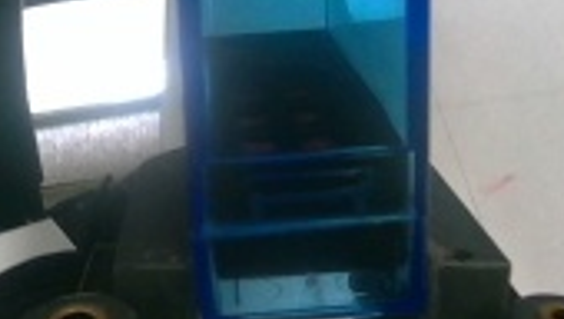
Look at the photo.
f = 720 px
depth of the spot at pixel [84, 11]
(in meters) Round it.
1.45 meters.

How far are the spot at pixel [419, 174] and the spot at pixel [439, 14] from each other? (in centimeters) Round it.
25 centimeters.

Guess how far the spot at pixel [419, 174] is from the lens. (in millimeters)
78 millimeters.

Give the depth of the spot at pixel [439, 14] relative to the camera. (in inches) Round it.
12 inches.

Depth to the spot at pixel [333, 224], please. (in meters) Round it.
0.08 meters.

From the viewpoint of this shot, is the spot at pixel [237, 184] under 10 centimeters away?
Yep.

